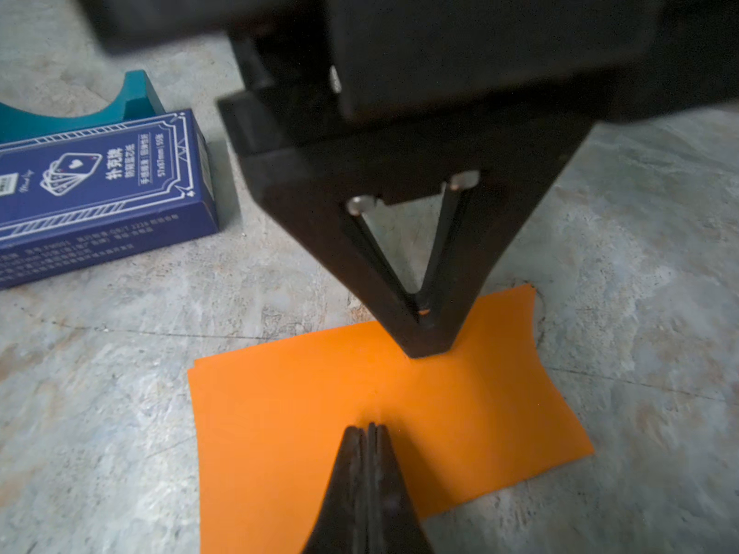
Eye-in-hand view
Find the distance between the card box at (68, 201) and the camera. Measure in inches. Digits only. 4.5
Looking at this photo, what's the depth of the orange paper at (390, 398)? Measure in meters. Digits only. 0.105
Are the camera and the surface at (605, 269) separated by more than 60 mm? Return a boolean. true
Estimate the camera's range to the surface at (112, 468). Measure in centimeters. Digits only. 9.3
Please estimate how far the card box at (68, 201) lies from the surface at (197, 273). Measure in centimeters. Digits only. 5.2
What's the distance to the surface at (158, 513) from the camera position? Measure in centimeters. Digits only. 8.8
